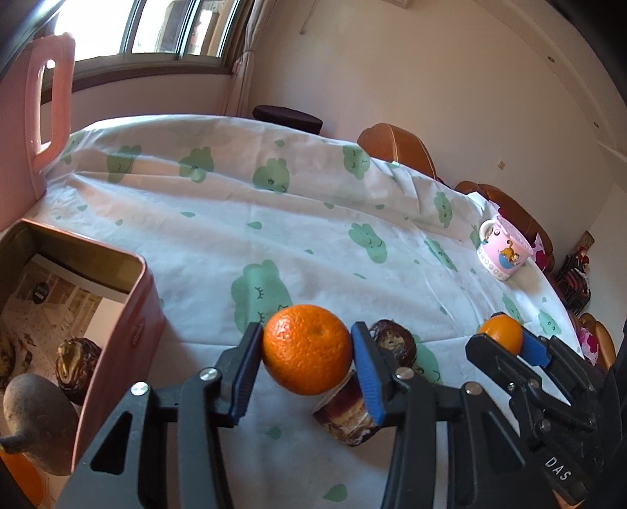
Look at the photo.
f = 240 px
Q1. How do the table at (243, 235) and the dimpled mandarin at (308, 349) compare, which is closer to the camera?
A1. It's the dimpled mandarin.

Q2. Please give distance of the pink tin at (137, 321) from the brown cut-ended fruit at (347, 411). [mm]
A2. 106 millimeters

